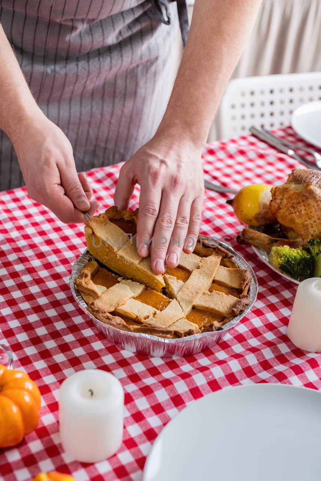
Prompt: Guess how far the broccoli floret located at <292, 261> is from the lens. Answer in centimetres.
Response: Around 97.5 cm.

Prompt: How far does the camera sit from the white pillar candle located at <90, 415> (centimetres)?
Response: Around 73.1 cm.

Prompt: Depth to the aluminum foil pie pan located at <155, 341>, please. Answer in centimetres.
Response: Around 85.0 cm.

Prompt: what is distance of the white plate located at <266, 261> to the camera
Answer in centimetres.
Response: Around 102.2 cm.

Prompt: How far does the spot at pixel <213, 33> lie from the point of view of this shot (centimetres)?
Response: Around 109.6 cm.

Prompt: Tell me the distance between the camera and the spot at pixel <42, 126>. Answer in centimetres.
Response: Around 102.3 cm.

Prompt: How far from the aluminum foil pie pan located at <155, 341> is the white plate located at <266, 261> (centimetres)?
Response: Around 24.8 cm.

